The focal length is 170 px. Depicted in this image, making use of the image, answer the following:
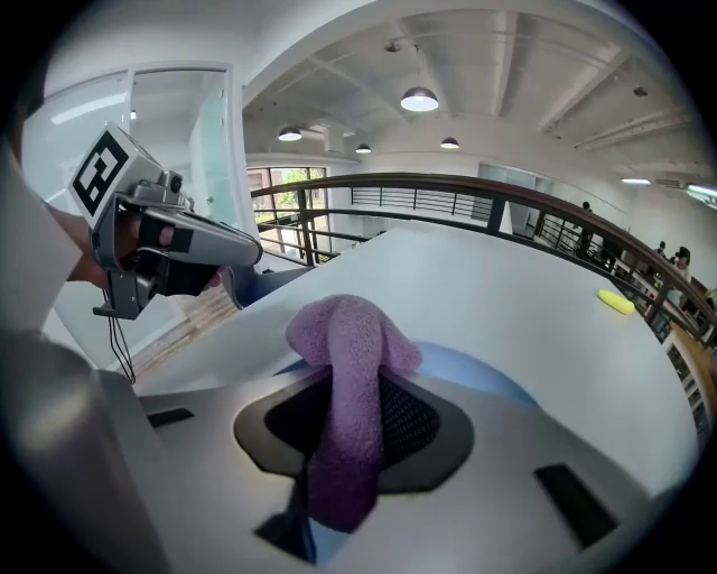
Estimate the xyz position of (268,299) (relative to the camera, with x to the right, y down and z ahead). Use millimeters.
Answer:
(-147, 24, 257)

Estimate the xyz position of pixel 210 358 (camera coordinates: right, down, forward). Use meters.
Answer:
(-0.185, 0.091, 0.161)

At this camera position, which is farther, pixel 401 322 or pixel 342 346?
pixel 401 322

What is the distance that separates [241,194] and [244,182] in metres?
0.140

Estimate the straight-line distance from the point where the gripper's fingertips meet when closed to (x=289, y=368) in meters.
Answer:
0.095

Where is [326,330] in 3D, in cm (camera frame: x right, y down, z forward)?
(-2.2, 3.1, 11.4)

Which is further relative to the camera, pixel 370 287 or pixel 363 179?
pixel 363 179

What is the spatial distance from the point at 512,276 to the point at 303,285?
1.567 ft

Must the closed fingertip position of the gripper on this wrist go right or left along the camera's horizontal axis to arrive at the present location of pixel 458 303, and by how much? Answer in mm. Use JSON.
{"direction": "right", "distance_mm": 170}

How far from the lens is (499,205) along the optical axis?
0.596 m

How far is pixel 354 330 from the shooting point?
0.339 feet

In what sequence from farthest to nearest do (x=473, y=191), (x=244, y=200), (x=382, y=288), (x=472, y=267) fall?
(x=244, y=200) → (x=473, y=191) → (x=472, y=267) → (x=382, y=288)

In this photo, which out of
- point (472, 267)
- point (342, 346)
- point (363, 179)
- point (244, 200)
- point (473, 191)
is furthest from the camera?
point (244, 200)

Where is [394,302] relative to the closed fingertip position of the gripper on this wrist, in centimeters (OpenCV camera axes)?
(6.3, -2.7, 15.1)

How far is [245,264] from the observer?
0.504ft

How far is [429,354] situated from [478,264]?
13.94 inches

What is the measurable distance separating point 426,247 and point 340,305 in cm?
42.7

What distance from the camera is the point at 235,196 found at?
144.9 centimetres

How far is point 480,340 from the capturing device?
18.8 cm

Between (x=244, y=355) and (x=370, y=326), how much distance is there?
0.168 meters

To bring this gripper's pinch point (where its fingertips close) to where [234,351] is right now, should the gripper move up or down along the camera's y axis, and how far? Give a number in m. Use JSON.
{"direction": "down", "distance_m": 0.029}

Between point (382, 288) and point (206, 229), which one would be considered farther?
point (382, 288)

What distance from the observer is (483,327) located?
205 mm

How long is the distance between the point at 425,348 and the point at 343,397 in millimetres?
101

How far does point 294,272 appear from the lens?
1106 millimetres

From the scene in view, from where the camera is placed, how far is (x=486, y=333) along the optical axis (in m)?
0.196

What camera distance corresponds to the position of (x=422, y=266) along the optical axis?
1.194ft
